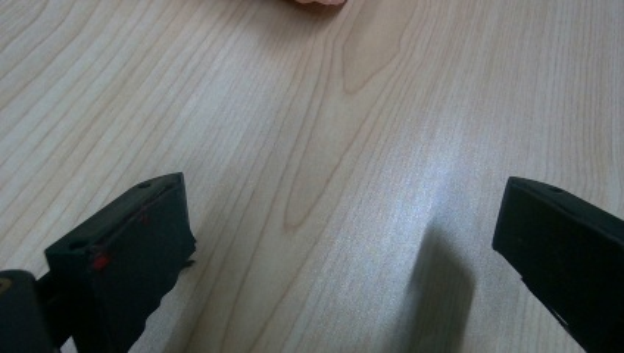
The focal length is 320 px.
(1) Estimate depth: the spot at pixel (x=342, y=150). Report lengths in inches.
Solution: 4.6 inches
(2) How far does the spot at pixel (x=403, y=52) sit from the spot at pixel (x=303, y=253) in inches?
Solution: 3.8 inches
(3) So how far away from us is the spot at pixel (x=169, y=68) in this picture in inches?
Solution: 4.9 inches
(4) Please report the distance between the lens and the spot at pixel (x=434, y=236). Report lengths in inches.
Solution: 4.2 inches
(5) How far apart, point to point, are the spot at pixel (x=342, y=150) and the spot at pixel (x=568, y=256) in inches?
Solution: 2.8 inches
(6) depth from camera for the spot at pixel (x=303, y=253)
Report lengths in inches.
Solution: 4.0 inches
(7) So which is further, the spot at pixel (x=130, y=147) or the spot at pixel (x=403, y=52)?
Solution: The spot at pixel (x=403, y=52)
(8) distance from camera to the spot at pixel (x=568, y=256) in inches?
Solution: 2.6 inches
